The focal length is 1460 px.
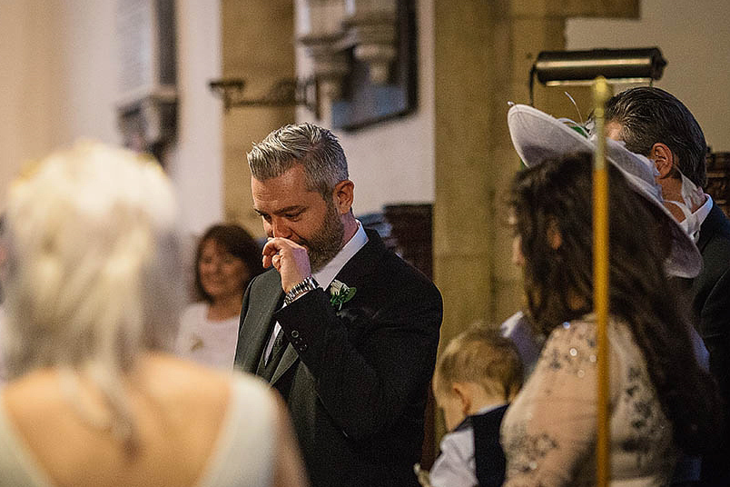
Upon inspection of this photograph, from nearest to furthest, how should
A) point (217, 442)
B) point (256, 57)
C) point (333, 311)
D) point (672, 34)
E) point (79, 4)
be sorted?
point (217, 442)
point (333, 311)
point (672, 34)
point (256, 57)
point (79, 4)

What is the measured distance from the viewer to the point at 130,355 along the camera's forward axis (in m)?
2.03

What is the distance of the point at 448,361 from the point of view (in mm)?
3518

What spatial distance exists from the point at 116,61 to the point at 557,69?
808 centimetres

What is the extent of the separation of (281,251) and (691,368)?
3.68ft

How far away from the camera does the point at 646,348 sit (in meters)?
2.56

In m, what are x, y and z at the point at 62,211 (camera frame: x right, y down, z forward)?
(-0.42, -0.04, 2.03)

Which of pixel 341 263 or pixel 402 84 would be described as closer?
pixel 341 263

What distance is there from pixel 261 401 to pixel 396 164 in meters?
5.81

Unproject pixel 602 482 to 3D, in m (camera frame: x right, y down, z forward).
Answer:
(0.40, 0.40, 2.48)

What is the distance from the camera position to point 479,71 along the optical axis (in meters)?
6.83

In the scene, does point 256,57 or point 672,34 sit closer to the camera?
point 672,34

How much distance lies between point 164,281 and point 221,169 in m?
8.23

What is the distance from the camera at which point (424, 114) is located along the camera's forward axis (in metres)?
7.35

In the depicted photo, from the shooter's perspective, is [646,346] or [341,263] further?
[341,263]

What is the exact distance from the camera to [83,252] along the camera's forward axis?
2017mm

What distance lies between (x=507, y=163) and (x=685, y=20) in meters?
1.01

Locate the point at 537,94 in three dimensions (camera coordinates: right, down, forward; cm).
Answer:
(73, -63, 620)

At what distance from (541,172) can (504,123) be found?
4141mm

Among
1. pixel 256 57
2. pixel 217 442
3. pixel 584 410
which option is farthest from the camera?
pixel 256 57

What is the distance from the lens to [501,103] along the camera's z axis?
678 centimetres

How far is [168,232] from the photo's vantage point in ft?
6.88

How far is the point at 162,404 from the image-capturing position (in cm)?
201
